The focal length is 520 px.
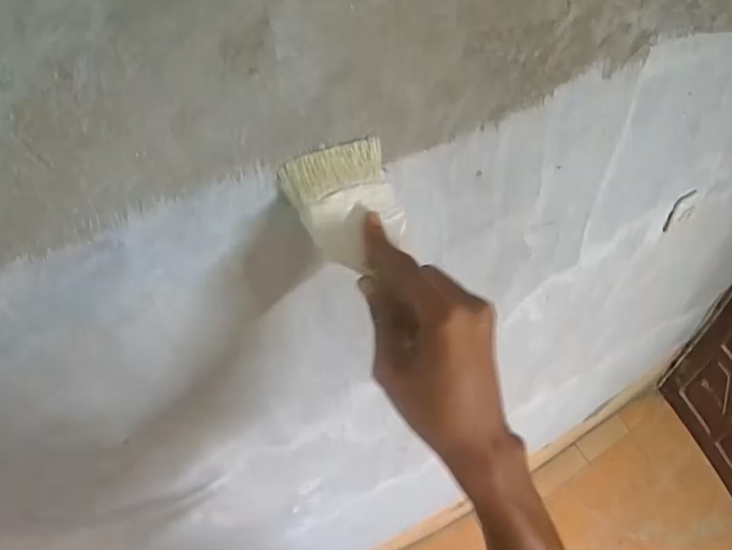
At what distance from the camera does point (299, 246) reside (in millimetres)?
401

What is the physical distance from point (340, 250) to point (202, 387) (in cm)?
20.5

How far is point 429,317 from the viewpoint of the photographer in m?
0.302

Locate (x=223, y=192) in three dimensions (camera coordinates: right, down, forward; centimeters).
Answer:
(-9.1, -5.5, 32.8)

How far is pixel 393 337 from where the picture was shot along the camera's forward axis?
1.061 ft

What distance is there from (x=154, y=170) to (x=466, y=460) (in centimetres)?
25.3

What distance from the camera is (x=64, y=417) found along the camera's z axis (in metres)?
0.369

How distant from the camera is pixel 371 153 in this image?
1.201 ft

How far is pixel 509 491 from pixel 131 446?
356 mm

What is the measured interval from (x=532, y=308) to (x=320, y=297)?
383mm

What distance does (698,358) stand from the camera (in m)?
1.835

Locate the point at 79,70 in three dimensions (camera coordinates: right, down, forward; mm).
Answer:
(-139, -110, 222)

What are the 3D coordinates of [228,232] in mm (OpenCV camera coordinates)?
(-94, -31, 352)

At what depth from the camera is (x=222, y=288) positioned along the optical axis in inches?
15.21

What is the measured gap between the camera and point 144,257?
322 millimetres

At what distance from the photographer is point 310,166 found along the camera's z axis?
346 millimetres

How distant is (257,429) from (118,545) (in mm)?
290
